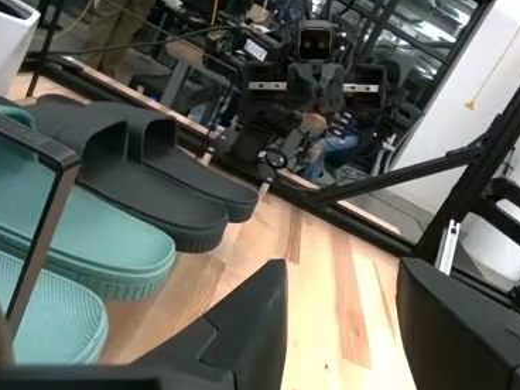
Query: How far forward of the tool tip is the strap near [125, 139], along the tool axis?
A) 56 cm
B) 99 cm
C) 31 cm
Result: C
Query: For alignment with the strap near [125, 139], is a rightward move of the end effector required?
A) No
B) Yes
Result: A
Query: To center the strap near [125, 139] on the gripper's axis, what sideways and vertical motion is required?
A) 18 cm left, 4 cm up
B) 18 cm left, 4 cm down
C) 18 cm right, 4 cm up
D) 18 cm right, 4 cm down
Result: B
